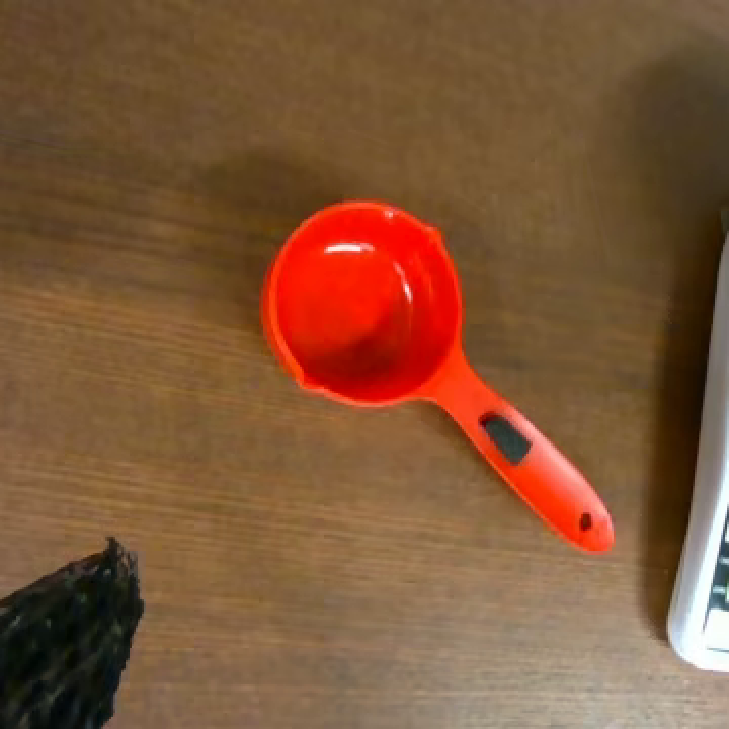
Query: Nudging the thin handle so it sits further from the image's vertical centre line means moving it which way, left or right?
Result: right
Query: Which side of the thin handle would you tap to send it toward the middle of the picture, right or left?
Result: right
